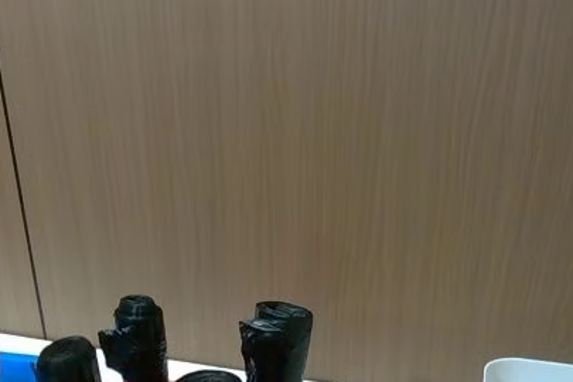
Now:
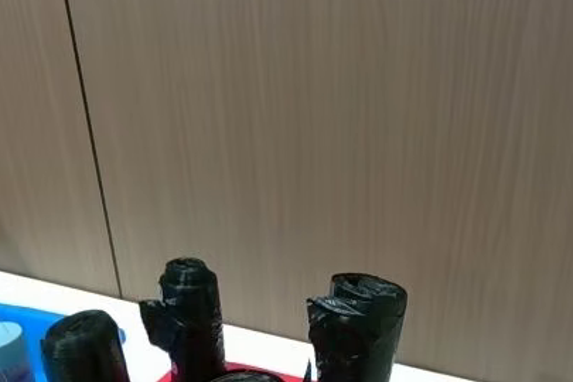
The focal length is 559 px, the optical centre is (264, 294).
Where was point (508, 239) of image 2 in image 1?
[381, 274]
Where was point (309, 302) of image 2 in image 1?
[240, 323]
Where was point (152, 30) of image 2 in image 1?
[82, 103]
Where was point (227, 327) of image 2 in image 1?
hidden
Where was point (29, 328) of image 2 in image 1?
out of view
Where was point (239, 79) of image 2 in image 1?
[162, 147]
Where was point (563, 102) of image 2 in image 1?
[413, 172]
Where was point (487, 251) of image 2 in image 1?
[366, 283]
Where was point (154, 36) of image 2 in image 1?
[85, 108]
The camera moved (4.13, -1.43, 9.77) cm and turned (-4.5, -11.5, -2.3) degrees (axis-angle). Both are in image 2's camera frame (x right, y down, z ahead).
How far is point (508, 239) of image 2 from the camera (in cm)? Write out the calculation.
Match in image 1: (381, 274)
Lens distortion: small
Corrected for the turn = (381, 274) rotated by (4.5, 11.5, 2.3) degrees = (508, 234)
Disparity in y = 234 - 239 = -5 px, too small to triangulate
Depth by eye ≈ 45.4 cm
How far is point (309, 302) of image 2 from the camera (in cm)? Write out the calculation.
Match in image 1: (240, 323)
Lens distortion: small
Corrected for the turn = (240, 323) rotated by (4.5, 11.5, 2.3) degrees = (353, 280)
Disparity in x = 353 - 309 = 44 px
Pixels from centre = 353 - 264 = 89 px
Depth = (focal length · move right - pixels from centre · move ahead) / disparity = (559 · 4.13 - 89 · 9.77) / 44 = (2308.67 - 869.53) / 44 = 1439.14 / 44 = 32.7 cm
